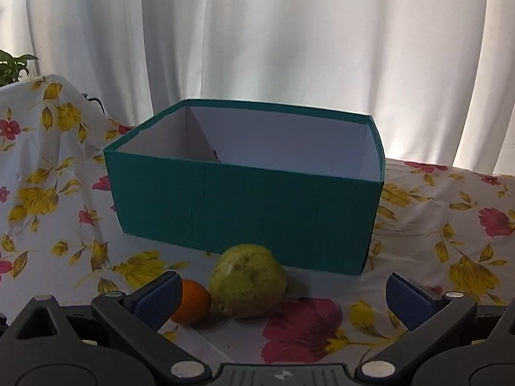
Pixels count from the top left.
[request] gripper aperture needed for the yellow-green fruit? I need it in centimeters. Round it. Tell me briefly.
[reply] Close to 6 centimetres.
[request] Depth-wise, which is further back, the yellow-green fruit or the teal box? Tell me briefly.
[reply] The teal box, it's more distant.
